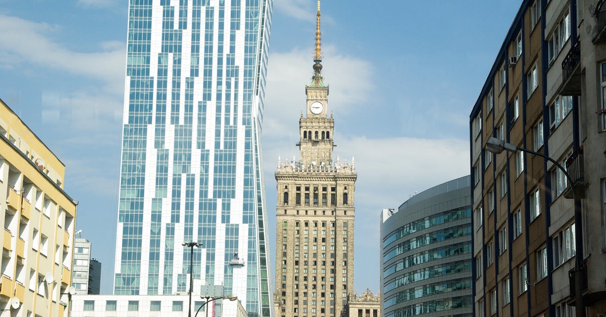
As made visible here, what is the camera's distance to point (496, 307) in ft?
172

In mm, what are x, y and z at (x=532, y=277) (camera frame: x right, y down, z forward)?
(10558, 5460, 42371)

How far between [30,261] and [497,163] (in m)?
26.1

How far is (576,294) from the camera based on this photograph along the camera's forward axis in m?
26.7

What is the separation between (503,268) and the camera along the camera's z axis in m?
49.6

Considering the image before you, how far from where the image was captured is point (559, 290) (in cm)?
3753

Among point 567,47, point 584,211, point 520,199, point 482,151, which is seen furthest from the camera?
point 482,151

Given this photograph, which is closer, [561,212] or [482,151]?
[561,212]

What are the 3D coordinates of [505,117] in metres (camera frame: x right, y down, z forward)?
(10.89, -2.20, 49.52)

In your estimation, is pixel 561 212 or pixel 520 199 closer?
pixel 561 212

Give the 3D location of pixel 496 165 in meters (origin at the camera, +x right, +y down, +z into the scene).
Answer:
(10.83, 0.41, 51.59)

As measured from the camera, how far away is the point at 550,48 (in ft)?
134

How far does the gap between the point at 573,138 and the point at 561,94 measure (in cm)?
193

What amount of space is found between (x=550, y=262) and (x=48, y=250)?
28992 mm

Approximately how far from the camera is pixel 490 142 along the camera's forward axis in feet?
93.4

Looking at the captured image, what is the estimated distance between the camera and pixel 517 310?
45.9 meters

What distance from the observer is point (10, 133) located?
50.0m

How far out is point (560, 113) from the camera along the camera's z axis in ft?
125

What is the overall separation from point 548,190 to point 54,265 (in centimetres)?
3000

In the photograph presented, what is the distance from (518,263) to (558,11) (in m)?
12.9

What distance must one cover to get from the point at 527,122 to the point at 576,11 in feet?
30.5

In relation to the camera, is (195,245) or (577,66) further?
(195,245)

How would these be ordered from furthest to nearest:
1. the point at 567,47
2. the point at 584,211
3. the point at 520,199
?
the point at 520,199, the point at 567,47, the point at 584,211
